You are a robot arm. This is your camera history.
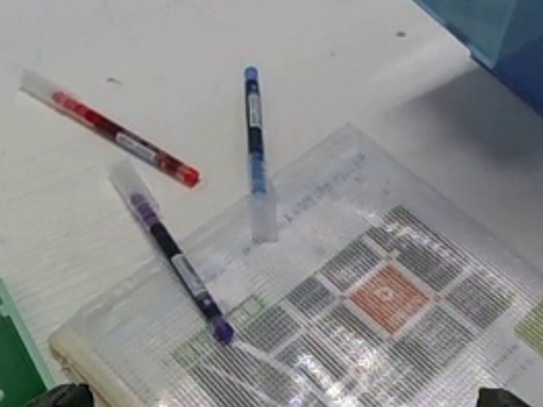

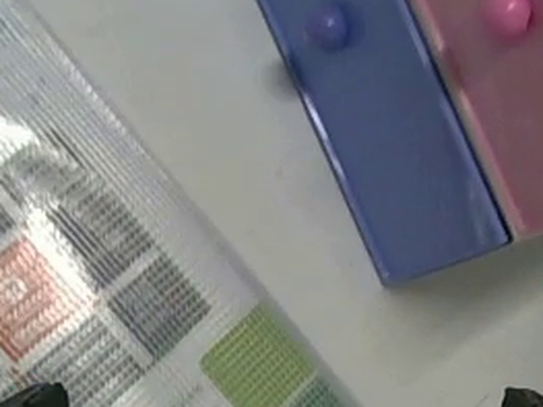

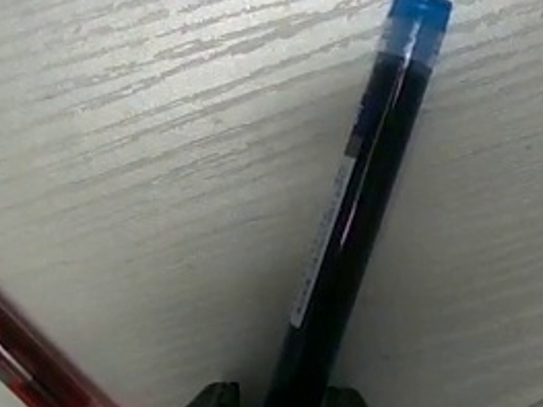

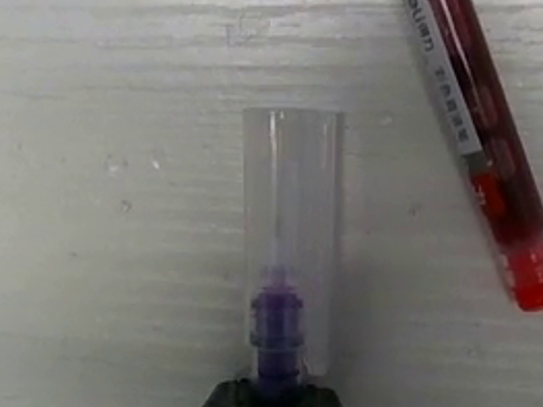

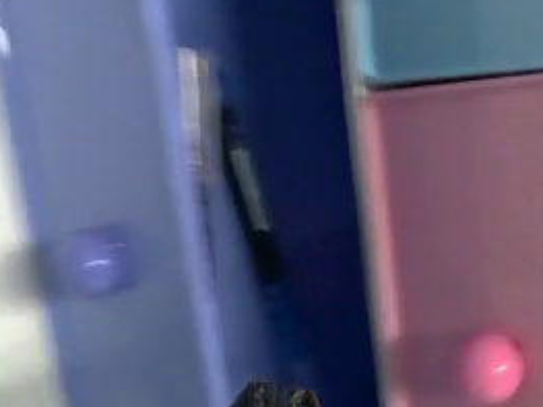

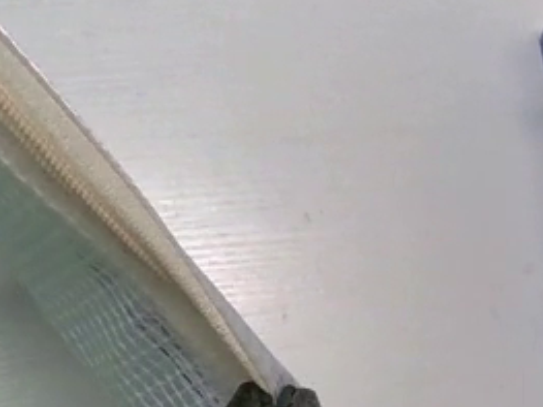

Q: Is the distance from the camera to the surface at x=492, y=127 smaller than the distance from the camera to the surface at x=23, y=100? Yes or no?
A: no
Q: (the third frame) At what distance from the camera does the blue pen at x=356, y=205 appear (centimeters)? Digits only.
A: 13.8
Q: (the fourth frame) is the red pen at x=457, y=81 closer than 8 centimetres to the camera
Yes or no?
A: no
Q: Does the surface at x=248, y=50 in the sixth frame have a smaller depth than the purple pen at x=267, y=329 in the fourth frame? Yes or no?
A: no
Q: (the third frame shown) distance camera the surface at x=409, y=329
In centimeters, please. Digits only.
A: 14.4
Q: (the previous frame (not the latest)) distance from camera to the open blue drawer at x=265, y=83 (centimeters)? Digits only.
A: 29.7
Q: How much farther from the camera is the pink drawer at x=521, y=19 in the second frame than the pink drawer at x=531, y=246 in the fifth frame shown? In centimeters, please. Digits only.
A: 10.0
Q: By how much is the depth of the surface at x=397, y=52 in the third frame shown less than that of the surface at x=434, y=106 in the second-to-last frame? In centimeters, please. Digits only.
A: 6.9
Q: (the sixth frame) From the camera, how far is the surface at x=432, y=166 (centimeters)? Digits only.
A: 44.5
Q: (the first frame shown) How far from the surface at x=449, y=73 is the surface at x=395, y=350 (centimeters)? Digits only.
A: 22.8
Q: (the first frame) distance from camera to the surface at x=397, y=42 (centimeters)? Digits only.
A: 59.5
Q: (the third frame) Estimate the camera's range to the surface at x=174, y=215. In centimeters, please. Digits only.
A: 14.5
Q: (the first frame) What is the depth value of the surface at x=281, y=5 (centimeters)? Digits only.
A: 61.4
